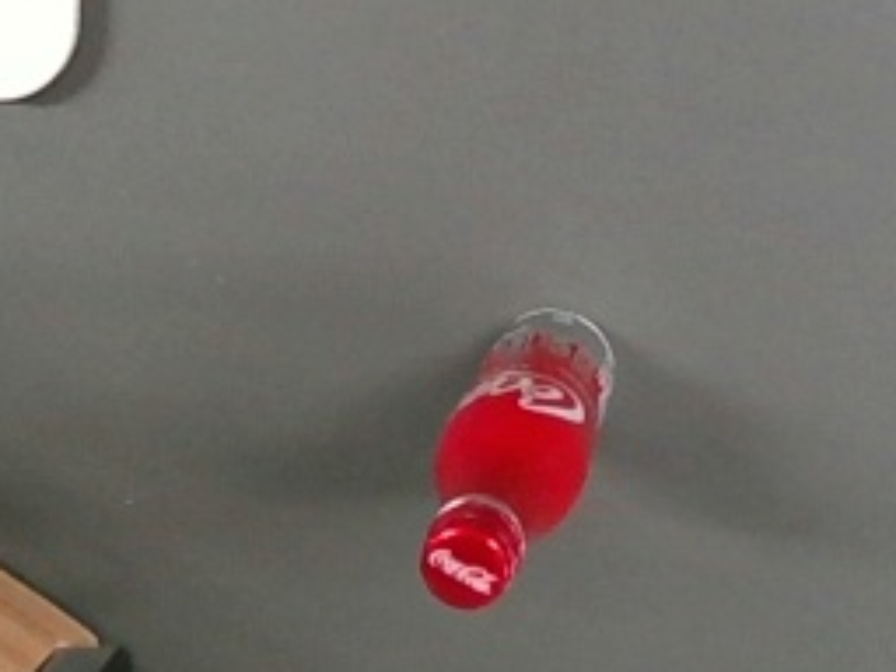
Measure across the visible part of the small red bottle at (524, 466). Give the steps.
Real size ≈ 5.0 cm
Edge pixels: (448, 421), (574, 496)
Apparent size = √((574 − 448)² + (496 − 421)²) = 147 px
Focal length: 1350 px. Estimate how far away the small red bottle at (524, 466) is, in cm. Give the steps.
Depth = focal length × real size ÷ apparent size = 1350 × 5.0 ÷ 147 = 45.9 cm
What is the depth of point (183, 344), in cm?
58.7
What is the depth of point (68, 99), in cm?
56.8
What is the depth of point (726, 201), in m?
0.555
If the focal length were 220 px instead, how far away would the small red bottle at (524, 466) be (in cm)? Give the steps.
Depth = focal length × real size ÷ apparent size = 220 × 5.0 ÷ 147 = 7.5 cm
